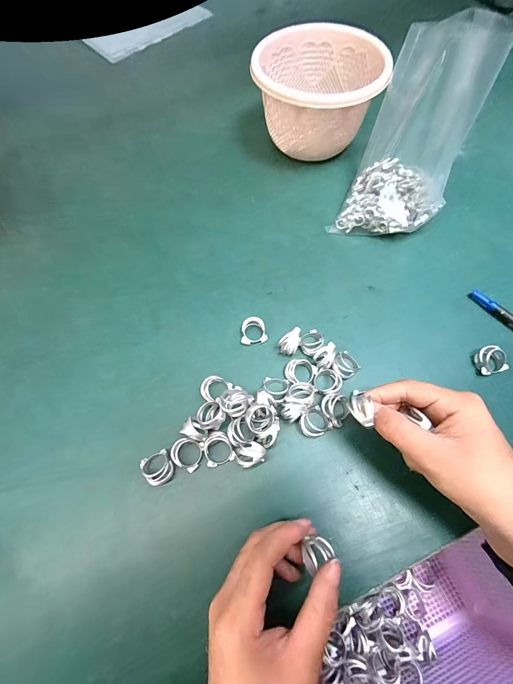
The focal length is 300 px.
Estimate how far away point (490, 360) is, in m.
0.255
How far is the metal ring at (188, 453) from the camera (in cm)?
23.9
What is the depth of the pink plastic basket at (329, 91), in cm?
35.9
